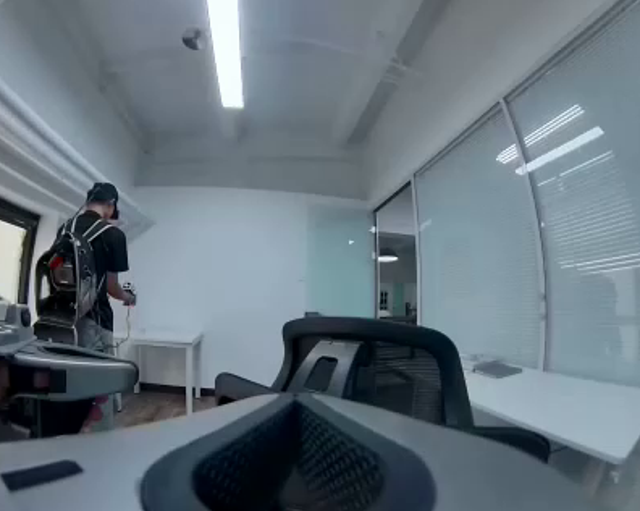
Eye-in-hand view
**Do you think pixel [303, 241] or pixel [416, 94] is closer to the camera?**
Pixel [416, 94]

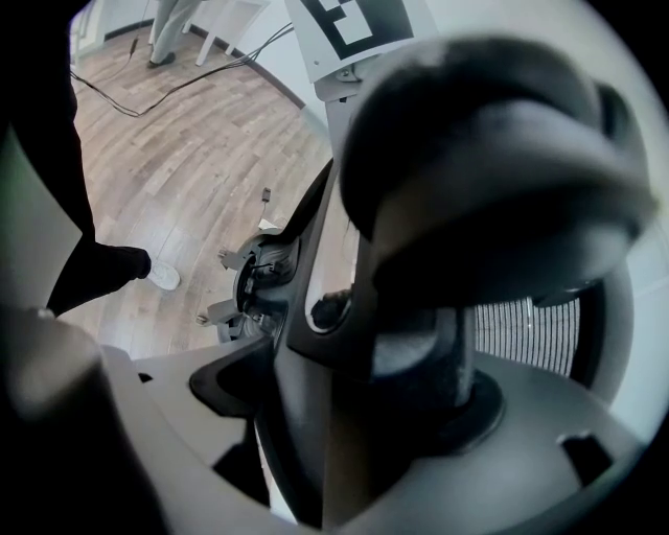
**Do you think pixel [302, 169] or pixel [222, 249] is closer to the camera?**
Pixel [222, 249]

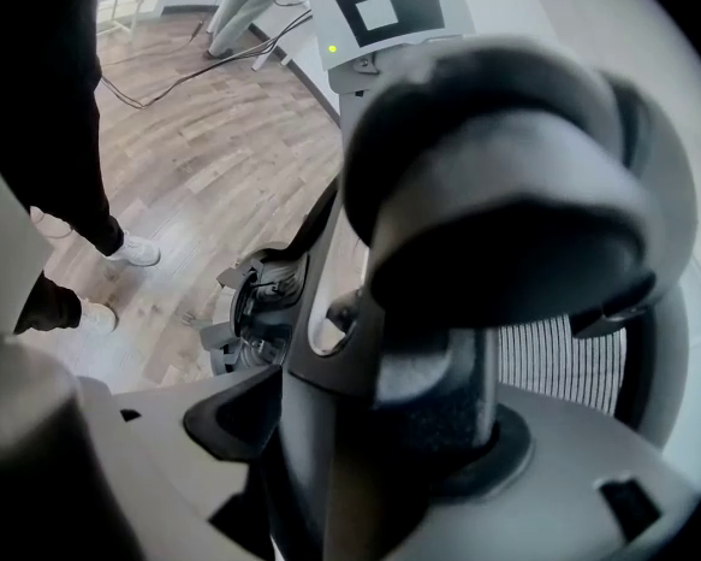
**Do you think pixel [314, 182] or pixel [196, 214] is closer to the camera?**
Pixel [196, 214]

